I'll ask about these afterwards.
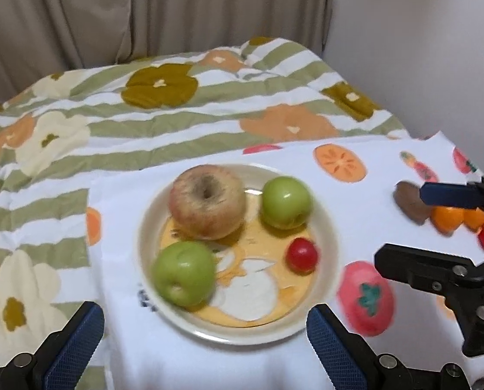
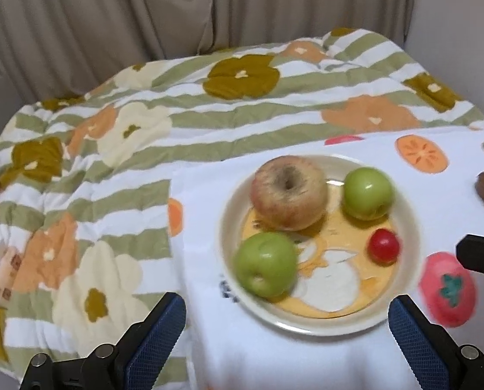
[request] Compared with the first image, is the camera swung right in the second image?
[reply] no
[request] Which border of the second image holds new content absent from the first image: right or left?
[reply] left
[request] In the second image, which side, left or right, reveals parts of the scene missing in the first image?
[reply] left
